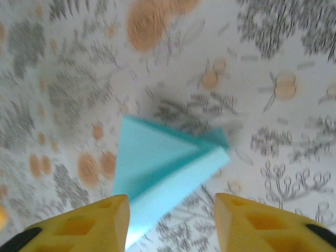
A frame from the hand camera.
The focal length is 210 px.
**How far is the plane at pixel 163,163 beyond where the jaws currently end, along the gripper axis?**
4.9 centimetres

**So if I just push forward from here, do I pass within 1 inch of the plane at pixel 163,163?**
Yes

